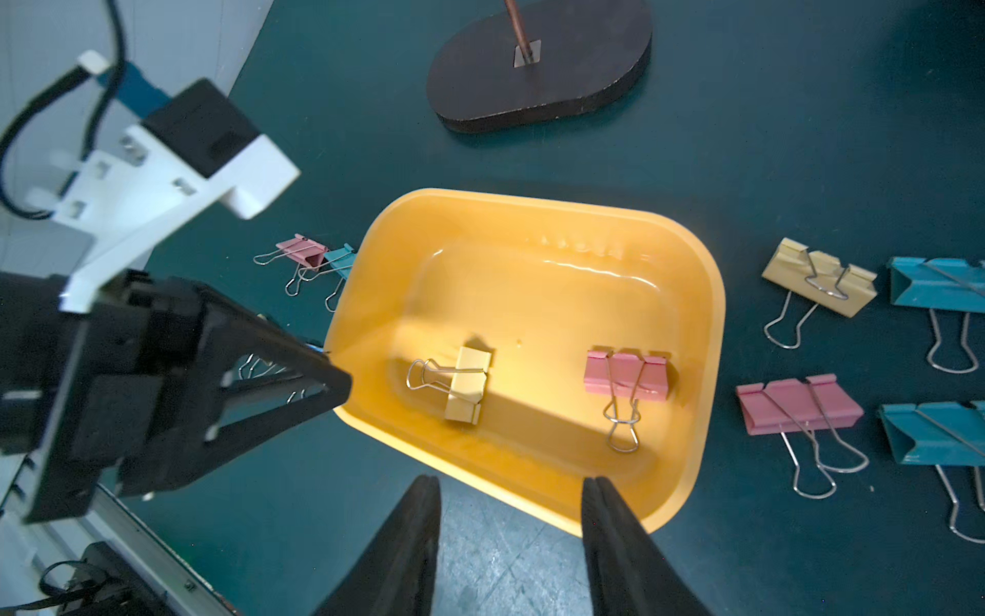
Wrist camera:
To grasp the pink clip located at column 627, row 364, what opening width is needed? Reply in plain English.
A grasp on the pink clip located at column 627, row 364 requires a jaw opening of about 0.029m.
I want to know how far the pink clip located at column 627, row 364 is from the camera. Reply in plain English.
The depth of the pink clip located at column 627, row 364 is 0.238m.
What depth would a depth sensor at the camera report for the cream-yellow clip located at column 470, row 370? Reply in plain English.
Along the camera's viewing axis, the cream-yellow clip located at column 470, row 370 is 0.270m out.
